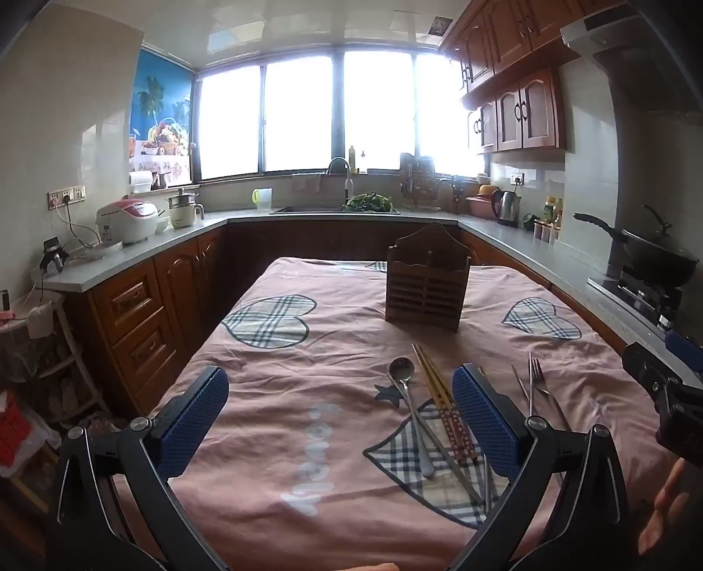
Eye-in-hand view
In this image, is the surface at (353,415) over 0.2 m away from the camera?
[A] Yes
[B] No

A

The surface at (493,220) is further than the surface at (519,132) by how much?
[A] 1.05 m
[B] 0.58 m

B

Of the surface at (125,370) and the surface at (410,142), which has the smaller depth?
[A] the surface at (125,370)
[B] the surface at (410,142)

A

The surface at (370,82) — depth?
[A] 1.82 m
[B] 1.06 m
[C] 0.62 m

A

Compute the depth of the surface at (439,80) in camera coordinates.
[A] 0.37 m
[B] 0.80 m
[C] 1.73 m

C

